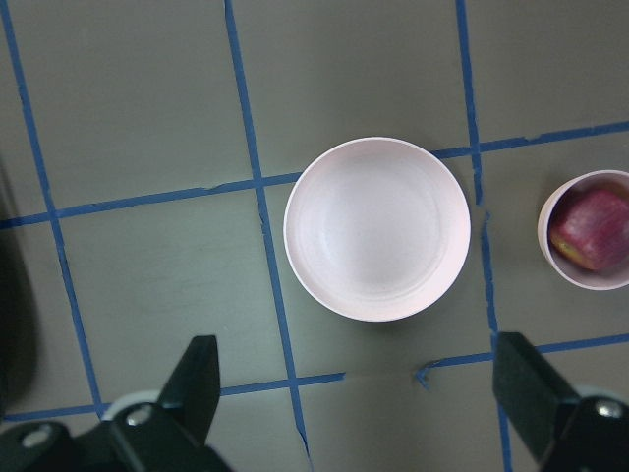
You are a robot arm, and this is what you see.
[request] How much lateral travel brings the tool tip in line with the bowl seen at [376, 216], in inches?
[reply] Right 1.6 inches
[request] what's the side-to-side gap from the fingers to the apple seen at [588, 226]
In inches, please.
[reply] Right 9.4 inches
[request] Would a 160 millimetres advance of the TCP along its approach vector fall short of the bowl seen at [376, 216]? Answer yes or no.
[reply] Yes
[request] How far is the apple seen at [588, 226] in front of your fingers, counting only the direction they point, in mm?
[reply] Around 292 millimetres
